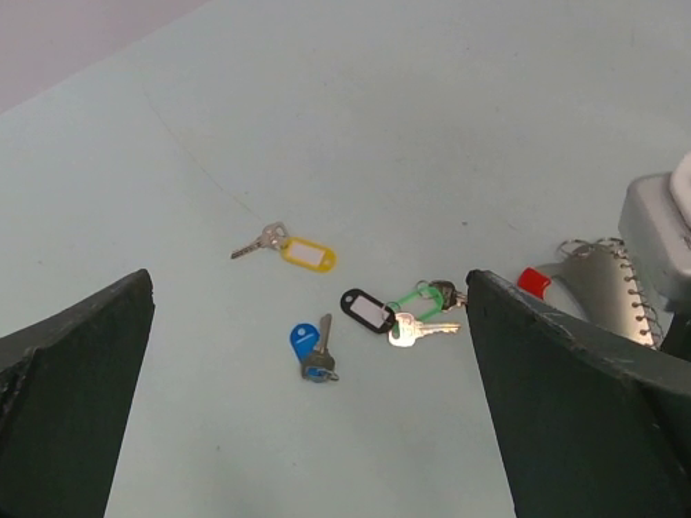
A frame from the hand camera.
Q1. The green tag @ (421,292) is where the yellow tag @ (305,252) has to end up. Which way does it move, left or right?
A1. right

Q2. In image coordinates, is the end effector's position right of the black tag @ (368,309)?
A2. nope

